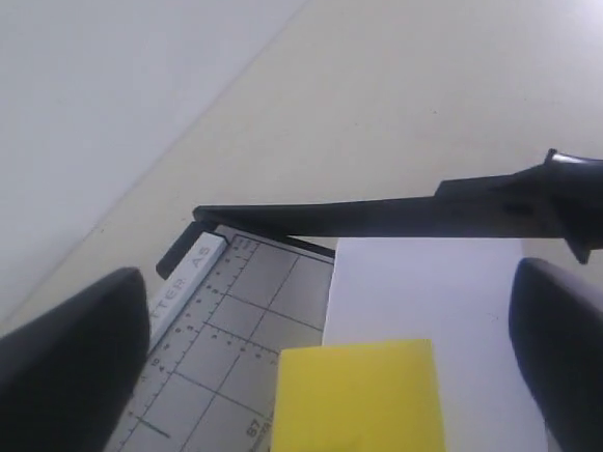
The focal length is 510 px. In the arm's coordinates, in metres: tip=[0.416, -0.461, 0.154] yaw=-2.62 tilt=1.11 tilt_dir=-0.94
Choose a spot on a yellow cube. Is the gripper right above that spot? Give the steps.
Yellow cube: pixel (358, 398)
Spot straight below the gripper: (384, 433)
Offset right in the picture ~ -0.009 m
Offset up in the picture ~ 0.013 m
Picture right, in the arm's axes = (cos(yaw), sin(yaw)) = (cos(-2.62), sin(-2.62)) = (-0.867, -0.498)
Picture up, in the arm's axes = (-sin(yaw), cos(yaw)) = (0.498, -0.867)
Move = offset right * picture right + offset up * picture up = -0.009 * (-0.867, -0.498) + 0.013 * (0.498, -0.867) = (0.014, -0.007) m
New position = tip + move = (0.416, -0.461) + (0.014, -0.007) = (0.430, -0.468) m
Distance to move = sqrt(0.014**2 + (-0.007)**2) = 0.016 m
Lined up (within 0.02 m)? 0.016 < 0.02, so yes
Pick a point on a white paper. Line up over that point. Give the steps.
White paper: pixel (426, 301)
Spot straight below the gripper: (384, 433)
Offset right in the picture ~ 0.020 m
Offset up in the picture ~ 0.082 m
Picture right, in the arm's axes = (cos(yaw), sin(yaw)) = (cos(-2.62), sin(-2.62)) = (-0.867, -0.498)
Picture up, in the arm's axes = (-sin(yaw), cos(yaw)) = (0.498, -0.867)
Move = offset right * picture right + offset up * picture up = 0.020 * (-0.867, -0.498) + 0.082 * (0.498, -0.867) = (0.023, -0.081) m
New position = tip + move = (0.416, -0.461) + (0.023, -0.081) = (0.439, -0.542) m
Distance to move = sqrt(0.023**2 + (-0.081)**2) = 0.084 m
Lined up before moving (within 0.02 m)? 0.084 >= 0.02, so no
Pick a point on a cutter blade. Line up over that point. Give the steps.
Cutter blade: pixel (374, 218)
Spot straight below the gripper: (384, 433)
Offset right in the picture ~ 0.001 m
Offset up in the picture ~ 0.108 m
Picture right, in the arm's axes = (cos(yaw), sin(yaw)) = (cos(-2.62), sin(-2.62)) = (-0.867, -0.498)
Picture up, in the arm's axes = (-sin(yaw), cos(yaw)) = (0.498, -0.867)
Move = offset right * picture right + offset up * picture up = 0.001 * (-0.867, -0.498) + 0.108 * (0.498, -0.867) = (0.053, -0.094) m
New position = tip + move = (0.416, -0.461) + (0.053, -0.094) = (0.469, -0.555) m
Distance to move = sqrt(0.053**2 + (-0.094)**2) = 0.108 m
Lined up before moving (within 0.02 m)? 0.108 >= 0.02, so no
